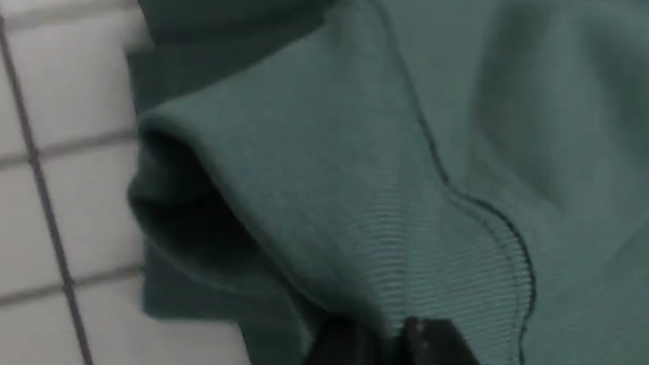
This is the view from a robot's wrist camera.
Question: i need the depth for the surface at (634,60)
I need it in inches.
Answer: 9.3 in

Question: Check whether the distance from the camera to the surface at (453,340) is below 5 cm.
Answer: No

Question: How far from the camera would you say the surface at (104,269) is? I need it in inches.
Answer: 11.0 in

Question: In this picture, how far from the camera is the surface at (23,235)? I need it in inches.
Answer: 10.9 in

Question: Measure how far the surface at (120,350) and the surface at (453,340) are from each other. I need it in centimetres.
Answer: 18.7 cm

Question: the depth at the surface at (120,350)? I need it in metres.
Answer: 0.277 m

